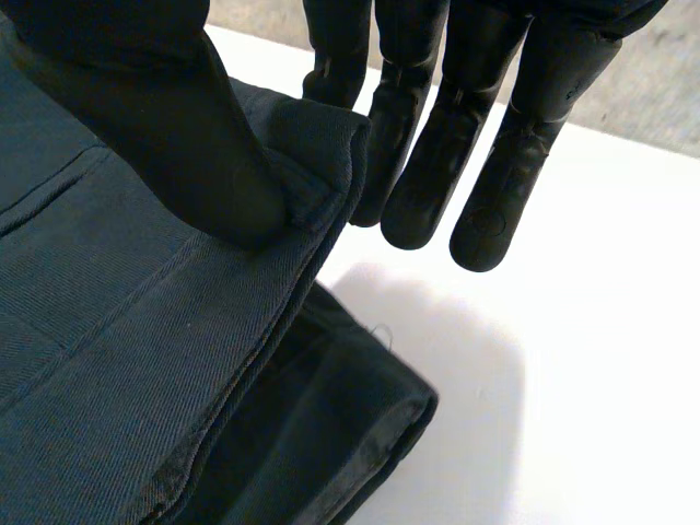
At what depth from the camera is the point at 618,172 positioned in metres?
0.404

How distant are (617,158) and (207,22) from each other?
1.990 feet

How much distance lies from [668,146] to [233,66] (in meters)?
0.515

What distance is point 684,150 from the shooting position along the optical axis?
0.486 meters

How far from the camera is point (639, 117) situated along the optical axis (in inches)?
19.23

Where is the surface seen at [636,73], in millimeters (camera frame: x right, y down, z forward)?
(320, -205, 471)

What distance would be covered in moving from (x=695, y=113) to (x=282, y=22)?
20.81 inches

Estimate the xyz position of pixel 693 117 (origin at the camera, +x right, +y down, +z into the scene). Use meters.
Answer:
(0.381, -0.155, 0.467)

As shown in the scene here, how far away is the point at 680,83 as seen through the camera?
18.05 inches

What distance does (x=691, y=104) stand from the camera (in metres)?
0.463

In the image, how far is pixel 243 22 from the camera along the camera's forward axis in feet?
2.113

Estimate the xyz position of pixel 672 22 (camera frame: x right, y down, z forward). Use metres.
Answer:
(0.334, -0.242, 0.438)

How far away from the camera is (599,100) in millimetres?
498

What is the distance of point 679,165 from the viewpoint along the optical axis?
17.50 inches

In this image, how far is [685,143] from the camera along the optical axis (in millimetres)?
482

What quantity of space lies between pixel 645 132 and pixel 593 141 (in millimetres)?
81
